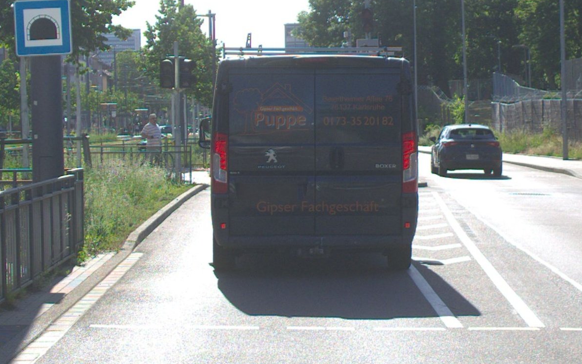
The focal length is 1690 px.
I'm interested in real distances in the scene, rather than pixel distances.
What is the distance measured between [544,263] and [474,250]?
2.03 m

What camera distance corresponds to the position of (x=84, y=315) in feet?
44.0

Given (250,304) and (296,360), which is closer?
(296,360)

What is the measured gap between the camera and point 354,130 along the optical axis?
51.8 feet

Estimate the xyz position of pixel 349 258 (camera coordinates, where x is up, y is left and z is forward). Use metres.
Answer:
(-0.73, -0.55, 15.99)

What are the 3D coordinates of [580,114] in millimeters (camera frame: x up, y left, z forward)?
(2294, -9977, 58077)

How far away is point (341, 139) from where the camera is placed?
15.8 meters

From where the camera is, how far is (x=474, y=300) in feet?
47.8

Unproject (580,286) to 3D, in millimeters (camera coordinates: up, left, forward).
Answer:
(-963, -2702, 15727)

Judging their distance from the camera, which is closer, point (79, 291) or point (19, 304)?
point (19, 304)

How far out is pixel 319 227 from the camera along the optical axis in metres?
15.8

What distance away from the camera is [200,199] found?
31529 millimetres

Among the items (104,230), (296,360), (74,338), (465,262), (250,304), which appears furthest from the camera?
(104,230)

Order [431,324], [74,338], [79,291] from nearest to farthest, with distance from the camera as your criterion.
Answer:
[74,338]
[431,324]
[79,291]

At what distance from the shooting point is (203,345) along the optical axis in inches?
461

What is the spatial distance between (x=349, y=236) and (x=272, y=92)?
4.99 ft

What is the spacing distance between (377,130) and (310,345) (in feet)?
14.3

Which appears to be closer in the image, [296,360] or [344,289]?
[296,360]

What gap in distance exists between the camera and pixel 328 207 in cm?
1583

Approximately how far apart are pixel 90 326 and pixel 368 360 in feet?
8.68

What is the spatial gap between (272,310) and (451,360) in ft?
10.5

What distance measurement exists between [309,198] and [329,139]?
1.93 ft

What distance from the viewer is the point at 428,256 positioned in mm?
19096
